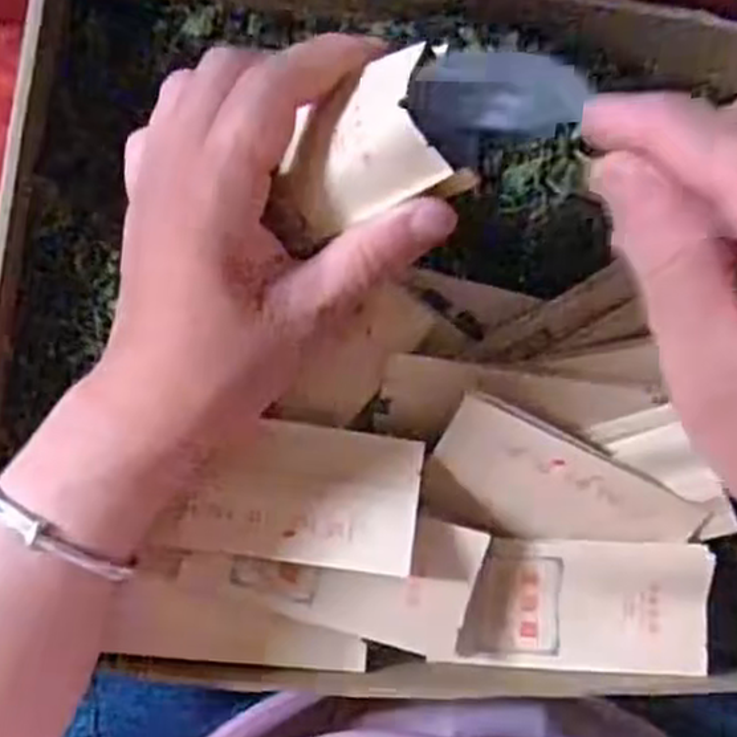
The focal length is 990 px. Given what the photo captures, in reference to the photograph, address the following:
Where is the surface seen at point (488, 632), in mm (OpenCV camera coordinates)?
(48, 106, 399)

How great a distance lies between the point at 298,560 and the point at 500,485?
0.083 metres

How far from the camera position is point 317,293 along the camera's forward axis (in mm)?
316

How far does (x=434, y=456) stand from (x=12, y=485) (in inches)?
5.99

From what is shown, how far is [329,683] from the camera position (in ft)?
1.284

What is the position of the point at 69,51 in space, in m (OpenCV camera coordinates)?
(-0.126, -0.134, 0.415)

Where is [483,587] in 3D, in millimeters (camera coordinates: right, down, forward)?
(46, 88, 398)

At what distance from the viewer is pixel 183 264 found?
306mm

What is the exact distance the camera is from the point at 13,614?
1.030 ft

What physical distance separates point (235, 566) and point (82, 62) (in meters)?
0.223

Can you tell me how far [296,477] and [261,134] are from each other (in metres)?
0.134

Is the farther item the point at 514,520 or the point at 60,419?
the point at 514,520

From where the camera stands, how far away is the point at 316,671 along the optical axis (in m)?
0.385

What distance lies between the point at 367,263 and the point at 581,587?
6.74 inches

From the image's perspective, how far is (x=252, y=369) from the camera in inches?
12.48

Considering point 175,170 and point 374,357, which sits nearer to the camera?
point 175,170

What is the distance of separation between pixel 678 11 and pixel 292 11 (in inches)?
6.67

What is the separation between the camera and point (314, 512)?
37.0 centimetres

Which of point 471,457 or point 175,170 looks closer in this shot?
point 175,170

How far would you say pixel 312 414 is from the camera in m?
0.380

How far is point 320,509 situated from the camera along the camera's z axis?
1.214 ft
